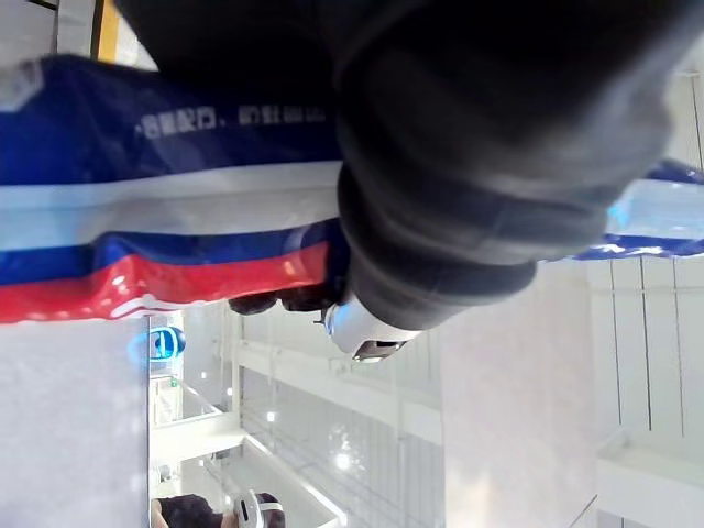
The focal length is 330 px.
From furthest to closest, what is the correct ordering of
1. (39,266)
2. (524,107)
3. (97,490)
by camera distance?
(97,490) > (39,266) > (524,107)

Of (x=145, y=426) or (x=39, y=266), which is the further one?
(x=145, y=426)

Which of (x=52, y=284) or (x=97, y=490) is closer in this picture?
(x=52, y=284)

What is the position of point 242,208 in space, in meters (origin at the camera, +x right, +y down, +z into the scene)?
(-0.025, -0.015, 0.072)

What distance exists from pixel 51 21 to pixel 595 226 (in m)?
0.435

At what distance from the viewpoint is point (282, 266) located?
7.8 centimetres

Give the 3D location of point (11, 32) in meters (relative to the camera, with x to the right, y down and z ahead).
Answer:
(-0.341, -0.239, 0.318)

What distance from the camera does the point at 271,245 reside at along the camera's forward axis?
75mm

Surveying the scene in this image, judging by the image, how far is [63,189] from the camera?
6.0 cm

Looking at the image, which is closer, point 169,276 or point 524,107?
point 524,107

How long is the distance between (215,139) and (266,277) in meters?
0.030

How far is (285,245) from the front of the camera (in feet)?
0.247

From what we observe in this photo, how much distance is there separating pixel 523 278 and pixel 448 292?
0.017 m

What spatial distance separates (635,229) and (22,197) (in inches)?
6.12

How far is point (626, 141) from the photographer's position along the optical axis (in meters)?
0.050

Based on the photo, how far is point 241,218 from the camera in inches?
2.87

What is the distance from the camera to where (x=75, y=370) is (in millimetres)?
360

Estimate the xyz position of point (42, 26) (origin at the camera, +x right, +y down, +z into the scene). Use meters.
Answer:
(-0.281, -0.220, 0.290)

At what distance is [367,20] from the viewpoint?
0.046 metres

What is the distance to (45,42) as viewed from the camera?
29.2 cm

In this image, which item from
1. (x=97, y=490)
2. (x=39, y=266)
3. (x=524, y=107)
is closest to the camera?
(x=524, y=107)

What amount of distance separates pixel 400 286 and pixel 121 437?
18.14 inches

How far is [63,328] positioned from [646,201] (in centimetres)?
47.8
